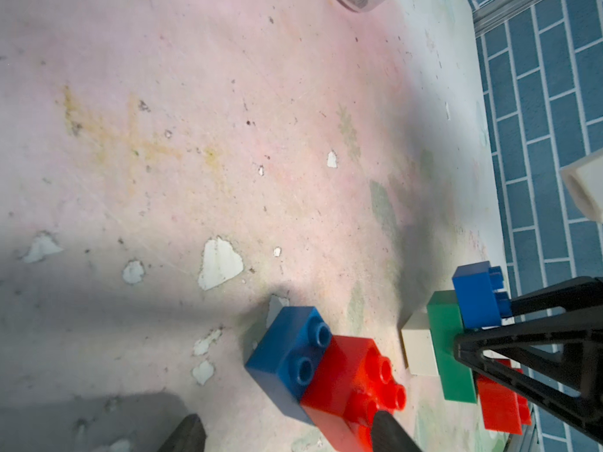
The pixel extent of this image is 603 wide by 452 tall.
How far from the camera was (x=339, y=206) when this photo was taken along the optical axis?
6.81 inches

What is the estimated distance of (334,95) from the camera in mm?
187

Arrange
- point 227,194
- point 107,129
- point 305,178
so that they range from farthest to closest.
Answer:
point 305,178, point 227,194, point 107,129

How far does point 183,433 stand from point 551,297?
22.5cm

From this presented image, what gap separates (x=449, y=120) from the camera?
0.388 m

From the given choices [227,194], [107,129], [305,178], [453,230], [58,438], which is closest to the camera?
[58,438]

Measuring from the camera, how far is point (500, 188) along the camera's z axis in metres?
0.625

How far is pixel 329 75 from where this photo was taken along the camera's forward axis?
187 mm

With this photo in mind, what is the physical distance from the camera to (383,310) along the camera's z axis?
194 millimetres

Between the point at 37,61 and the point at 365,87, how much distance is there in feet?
0.626

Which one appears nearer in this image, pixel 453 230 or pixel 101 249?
pixel 101 249

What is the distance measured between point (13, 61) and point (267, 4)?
0.115m

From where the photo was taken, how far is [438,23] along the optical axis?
0.413 m

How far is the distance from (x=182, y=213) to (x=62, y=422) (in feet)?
0.207

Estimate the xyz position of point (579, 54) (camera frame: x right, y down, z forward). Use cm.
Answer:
(48.7, -28.1, 56.6)

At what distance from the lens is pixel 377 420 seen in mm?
85

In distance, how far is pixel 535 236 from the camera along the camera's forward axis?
1.923ft

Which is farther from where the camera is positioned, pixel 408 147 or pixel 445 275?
pixel 445 275

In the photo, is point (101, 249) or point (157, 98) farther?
point (157, 98)

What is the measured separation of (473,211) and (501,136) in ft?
0.986

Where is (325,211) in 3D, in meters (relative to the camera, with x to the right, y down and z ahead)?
(0.012, -0.006, 0.162)

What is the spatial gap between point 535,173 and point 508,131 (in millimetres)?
95

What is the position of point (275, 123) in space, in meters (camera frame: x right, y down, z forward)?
(-0.013, -0.045, 0.144)
